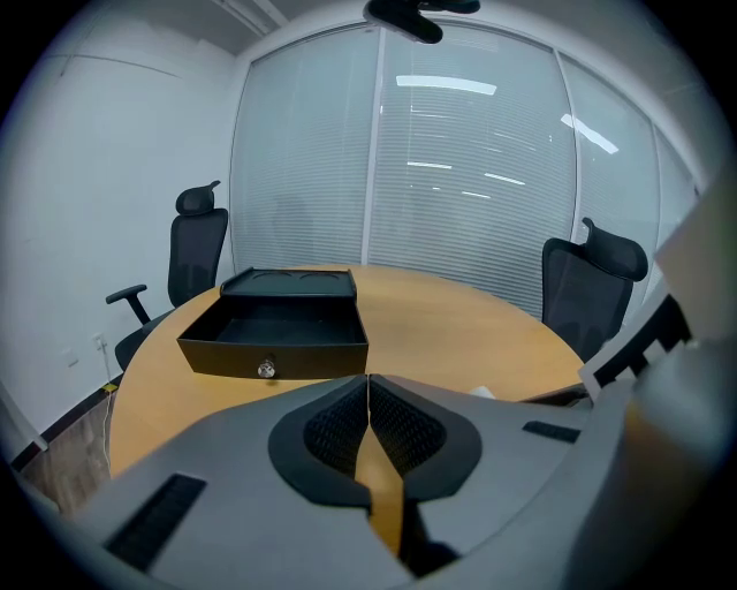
**Which is farther out, the surface at x=259, y=190 or the box at pixel x=276, y=334?**
Looks like the surface at x=259, y=190.

**What distance is the surface at x=433, y=171 from the camera at in inches?**
Its depth is about 26.0 inches.

**I want to know how far the surface at x=410, y=218 is from the camera. Measure in inches.**
29.9 inches or so.

**Of the surface at x=226, y=257 and the surface at x=447, y=368, which has the smaller depth?**
That's the surface at x=447, y=368.

**Judge whether the surface at x=305, y=220 lies more than 80 inches away from the camera.**
No

